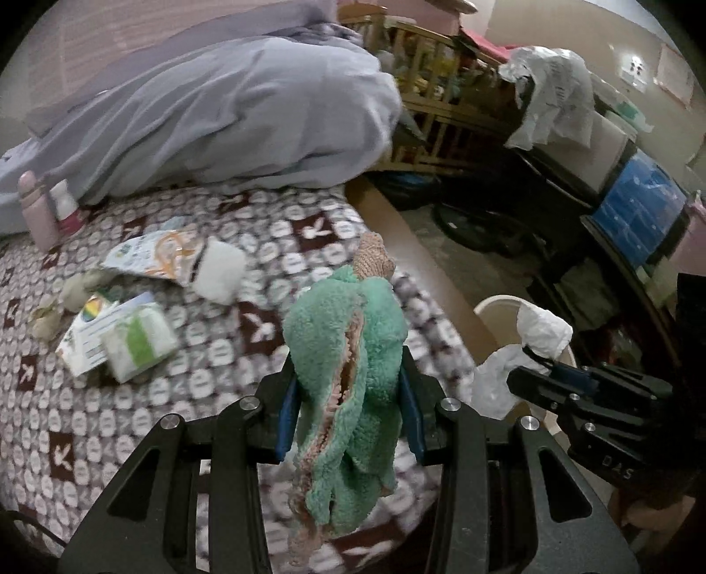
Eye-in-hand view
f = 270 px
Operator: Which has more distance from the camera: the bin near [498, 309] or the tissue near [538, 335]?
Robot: The bin.
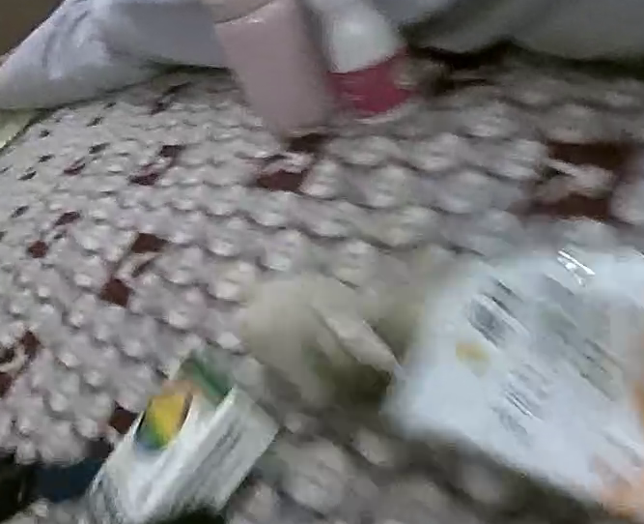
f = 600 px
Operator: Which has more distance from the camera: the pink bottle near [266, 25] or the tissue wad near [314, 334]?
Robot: The pink bottle.
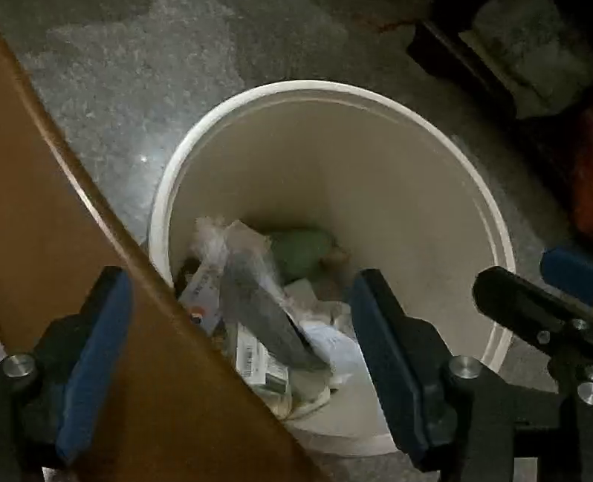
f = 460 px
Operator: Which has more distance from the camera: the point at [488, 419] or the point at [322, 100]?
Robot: The point at [322, 100].
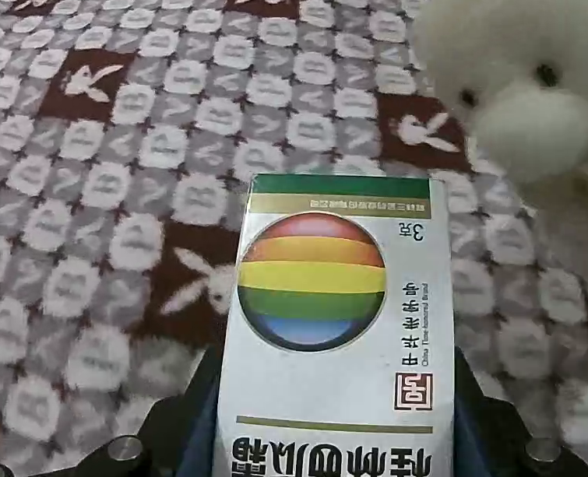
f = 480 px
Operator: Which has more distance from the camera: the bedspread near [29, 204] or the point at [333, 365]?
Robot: The bedspread near [29, 204].
